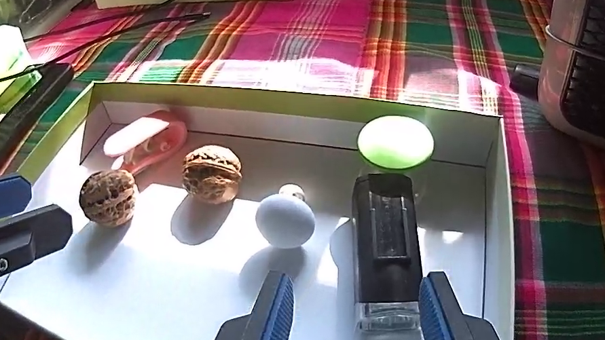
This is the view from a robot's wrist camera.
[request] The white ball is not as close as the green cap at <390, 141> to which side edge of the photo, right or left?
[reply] right
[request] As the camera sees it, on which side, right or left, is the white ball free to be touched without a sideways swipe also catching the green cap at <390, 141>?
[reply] left
